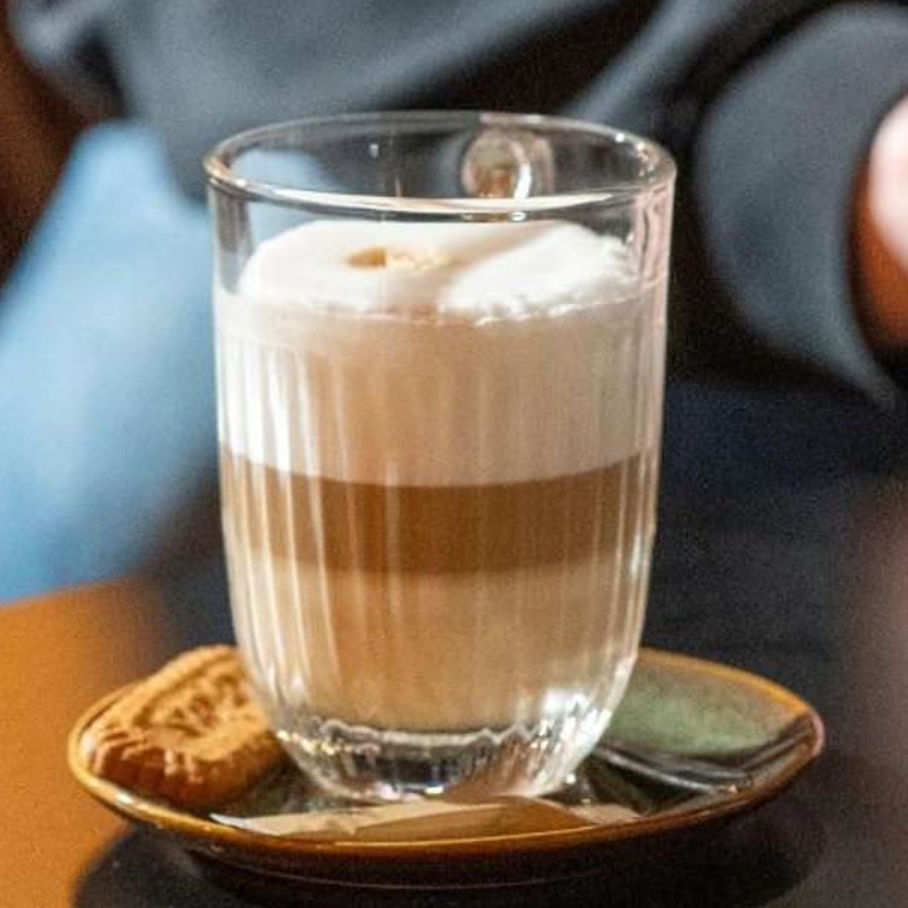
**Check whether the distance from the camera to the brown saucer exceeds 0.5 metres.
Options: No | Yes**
Yes

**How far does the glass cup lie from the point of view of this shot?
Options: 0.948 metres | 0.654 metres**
0.948 metres

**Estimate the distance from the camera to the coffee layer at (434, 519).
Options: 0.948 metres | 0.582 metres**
0.948 metres

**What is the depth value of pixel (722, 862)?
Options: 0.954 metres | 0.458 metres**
0.954 metres

